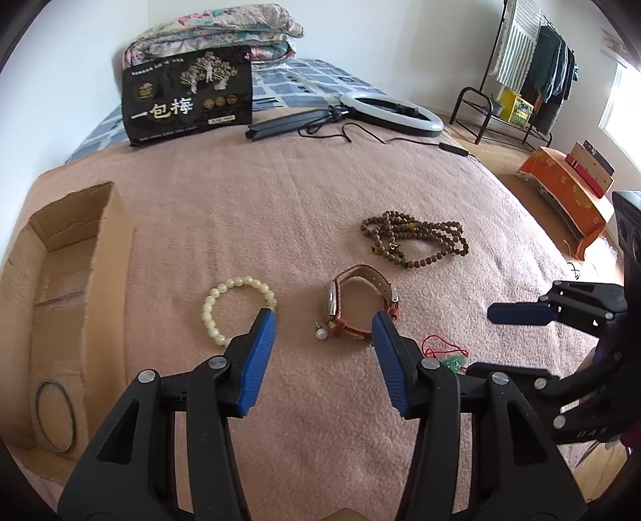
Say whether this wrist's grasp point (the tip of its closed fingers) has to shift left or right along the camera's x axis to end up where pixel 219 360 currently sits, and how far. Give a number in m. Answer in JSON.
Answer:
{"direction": "left", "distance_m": 0.036}

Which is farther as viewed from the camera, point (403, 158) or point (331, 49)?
point (331, 49)

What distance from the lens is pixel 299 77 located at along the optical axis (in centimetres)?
72.0

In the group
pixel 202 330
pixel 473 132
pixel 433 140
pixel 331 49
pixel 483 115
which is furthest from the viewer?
pixel 483 115

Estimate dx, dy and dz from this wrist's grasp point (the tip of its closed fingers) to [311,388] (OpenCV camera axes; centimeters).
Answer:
(-0.7, 5.6, 1.8)

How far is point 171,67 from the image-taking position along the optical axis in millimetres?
262

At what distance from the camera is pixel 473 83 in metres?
1.466

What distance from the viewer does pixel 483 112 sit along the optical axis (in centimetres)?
126.0

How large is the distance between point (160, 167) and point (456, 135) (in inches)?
71.09

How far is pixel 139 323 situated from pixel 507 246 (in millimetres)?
419

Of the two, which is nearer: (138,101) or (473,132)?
(138,101)

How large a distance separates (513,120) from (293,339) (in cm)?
235.6

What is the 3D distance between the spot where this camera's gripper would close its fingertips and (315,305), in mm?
59

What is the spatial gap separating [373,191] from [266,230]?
0.139m

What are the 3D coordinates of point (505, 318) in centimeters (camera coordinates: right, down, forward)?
(14.0, 5.0, 14.4)

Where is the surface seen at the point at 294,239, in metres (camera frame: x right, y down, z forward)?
(-0.025, -0.012, 0.229)

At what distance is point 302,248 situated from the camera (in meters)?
0.224

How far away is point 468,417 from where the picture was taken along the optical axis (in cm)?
13.8

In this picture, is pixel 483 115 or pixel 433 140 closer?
pixel 433 140

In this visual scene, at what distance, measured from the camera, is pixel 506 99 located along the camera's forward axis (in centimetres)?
129.5

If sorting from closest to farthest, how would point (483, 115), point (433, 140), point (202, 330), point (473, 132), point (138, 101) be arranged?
point (202, 330) → point (138, 101) → point (433, 140) → point (473, 132) → point (483, 115)

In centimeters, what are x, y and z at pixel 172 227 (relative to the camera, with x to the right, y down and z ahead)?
(-15.4, -2.6, 22.1)

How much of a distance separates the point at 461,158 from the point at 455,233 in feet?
0.958

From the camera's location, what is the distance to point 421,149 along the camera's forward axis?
40.2cm

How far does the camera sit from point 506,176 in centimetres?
117.5

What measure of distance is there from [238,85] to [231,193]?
0.229 m

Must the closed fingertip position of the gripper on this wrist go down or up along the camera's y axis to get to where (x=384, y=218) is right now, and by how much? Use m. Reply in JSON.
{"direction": "up", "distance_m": 0.070}
